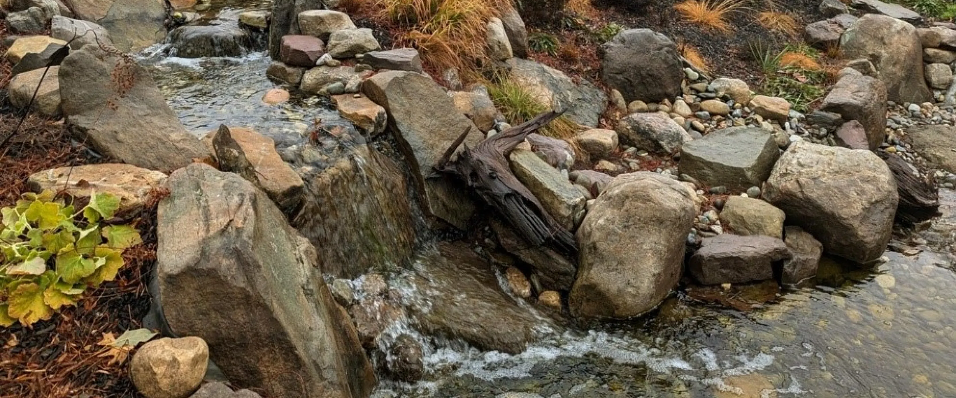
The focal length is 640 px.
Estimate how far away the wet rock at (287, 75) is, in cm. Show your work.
Edge pixels: (266, 69), (301, 78)
Actual span ≈ 35.0 cm
Apparent span = √((301 − 266)² + (78 − 69)²) = 36 px
Distance = focal length × actual span ÷ apparent span = 640 × 35.0 ÷ 36 = 622.2 cm
